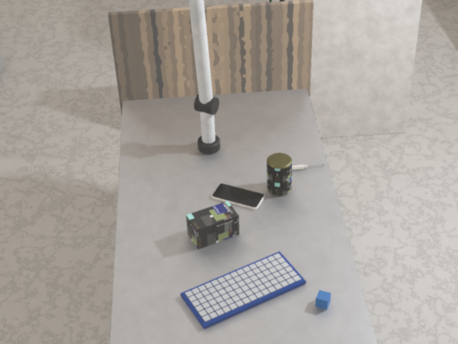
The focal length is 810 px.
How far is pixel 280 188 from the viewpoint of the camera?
2374 mm

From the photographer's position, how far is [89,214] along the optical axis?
336.0 cm

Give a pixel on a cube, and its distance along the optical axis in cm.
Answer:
(323, 299), 202.8 cm

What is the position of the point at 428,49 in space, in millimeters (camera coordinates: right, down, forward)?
(1063, -651, 4324)

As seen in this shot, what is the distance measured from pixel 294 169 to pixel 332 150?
1206 millimetres

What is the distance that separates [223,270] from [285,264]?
16.5 cm

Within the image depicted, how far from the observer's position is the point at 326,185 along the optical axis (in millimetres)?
2428

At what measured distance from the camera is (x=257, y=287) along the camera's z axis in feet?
6.865

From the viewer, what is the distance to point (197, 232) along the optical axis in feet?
7.181

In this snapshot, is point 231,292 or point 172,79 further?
point 172,79

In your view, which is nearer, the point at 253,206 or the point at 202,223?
the point at 202,223

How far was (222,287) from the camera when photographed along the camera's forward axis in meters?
2.090

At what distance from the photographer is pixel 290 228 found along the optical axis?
7.495 ft

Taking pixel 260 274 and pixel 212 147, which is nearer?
pixel 260 274

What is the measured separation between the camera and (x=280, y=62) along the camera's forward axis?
2.775 m

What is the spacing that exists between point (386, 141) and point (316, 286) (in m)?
1.717

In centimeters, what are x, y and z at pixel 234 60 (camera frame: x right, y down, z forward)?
(1.8, -37.8, 275.6)

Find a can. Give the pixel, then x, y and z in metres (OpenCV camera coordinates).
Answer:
(279,174), at (0.146, 0.007, 2.341)

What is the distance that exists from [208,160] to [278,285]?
588mm
